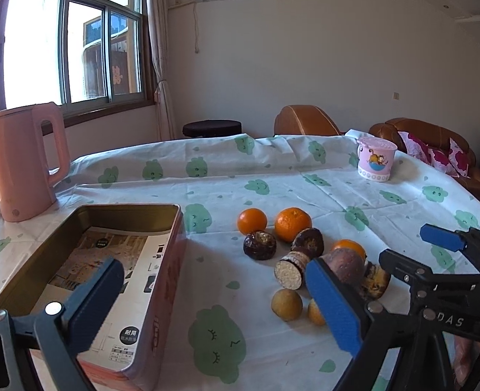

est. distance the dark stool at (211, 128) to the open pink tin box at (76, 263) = 2.0 metres
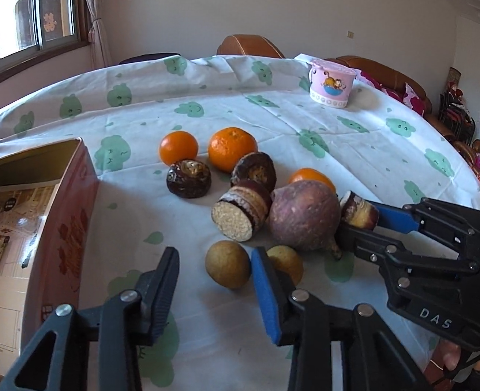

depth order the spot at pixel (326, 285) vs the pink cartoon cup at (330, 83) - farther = the pink cartoon cup at (330, 83)
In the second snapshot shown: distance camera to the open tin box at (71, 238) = 0.1 metres
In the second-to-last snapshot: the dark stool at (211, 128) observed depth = 2.0 metres
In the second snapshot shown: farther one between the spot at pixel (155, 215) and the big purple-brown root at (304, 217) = the spot at pixel (155, 215)
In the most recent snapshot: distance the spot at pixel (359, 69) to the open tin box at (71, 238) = 2.9 metres
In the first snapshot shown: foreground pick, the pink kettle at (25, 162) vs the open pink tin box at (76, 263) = the open pink tin box
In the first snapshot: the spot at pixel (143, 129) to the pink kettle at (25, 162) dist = 1.9 metres
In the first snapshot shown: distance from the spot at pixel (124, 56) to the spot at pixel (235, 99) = 1.3 metres
